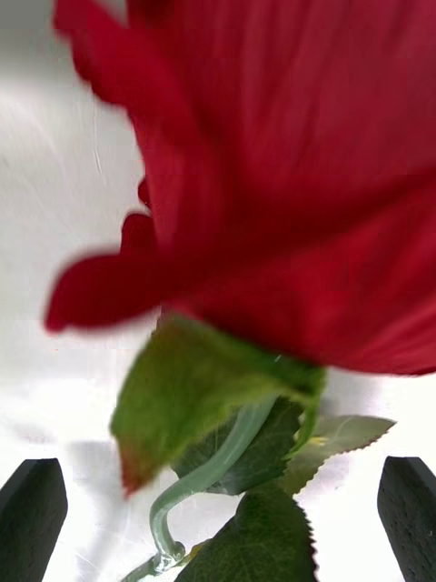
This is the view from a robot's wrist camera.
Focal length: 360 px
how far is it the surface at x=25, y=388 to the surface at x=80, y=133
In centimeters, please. Straight line: 7.2 cm.
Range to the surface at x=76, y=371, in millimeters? It's 100 mm away.
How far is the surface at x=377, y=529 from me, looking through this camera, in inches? It's about 4.9 in away.
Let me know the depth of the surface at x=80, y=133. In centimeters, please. It's roughly 7.7 cm from the lens.
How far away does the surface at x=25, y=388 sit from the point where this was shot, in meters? 0.102 m.
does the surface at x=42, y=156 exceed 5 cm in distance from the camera Yep.
